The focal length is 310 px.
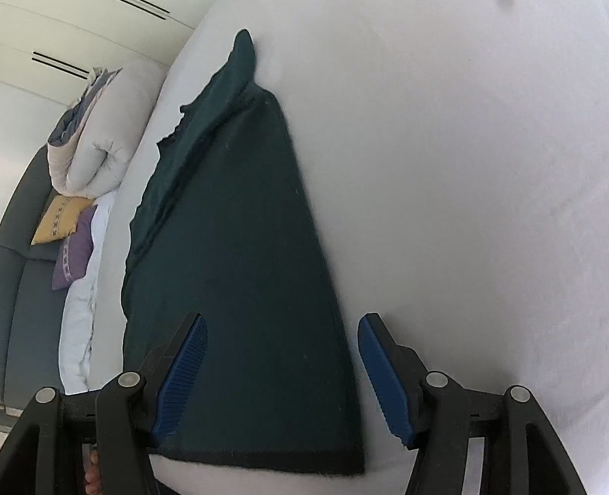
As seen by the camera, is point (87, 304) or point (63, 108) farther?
point (63, 108)

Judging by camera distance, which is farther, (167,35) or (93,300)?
(167,35)

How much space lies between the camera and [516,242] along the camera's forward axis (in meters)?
0.107

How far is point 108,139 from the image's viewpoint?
1.166 meters

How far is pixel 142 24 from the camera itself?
1.921m

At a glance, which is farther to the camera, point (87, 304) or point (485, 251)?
point (87, 304)

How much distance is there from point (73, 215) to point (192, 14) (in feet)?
6.495

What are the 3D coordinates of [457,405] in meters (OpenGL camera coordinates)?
(0.042, -0.042, -0.067)

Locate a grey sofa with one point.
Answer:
(8, 293)

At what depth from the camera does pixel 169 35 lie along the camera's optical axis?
6.959 ft

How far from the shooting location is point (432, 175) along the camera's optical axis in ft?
0.478

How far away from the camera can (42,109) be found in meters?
2.017

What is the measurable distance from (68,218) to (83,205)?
13.6cm

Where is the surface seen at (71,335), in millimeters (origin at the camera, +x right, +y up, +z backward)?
(-1077, -416, -1087)

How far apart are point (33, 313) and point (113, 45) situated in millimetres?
2422

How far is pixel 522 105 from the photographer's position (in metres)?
0.110

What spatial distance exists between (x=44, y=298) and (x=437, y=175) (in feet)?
7.002

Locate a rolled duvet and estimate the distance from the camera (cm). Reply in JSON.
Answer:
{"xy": [102, 129], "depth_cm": 115.3}

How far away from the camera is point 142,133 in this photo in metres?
1.291
